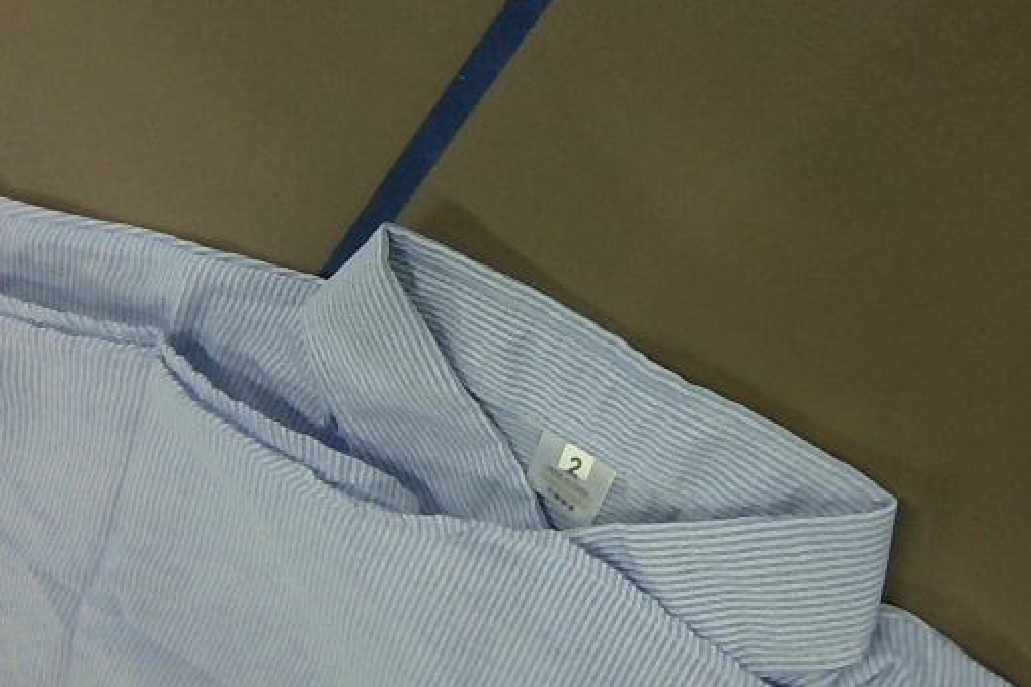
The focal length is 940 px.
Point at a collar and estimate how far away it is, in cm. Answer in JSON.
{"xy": [446, 363], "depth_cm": 28.4}
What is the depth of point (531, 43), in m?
0.257
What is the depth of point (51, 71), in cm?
30.5
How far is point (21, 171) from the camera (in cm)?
31.7
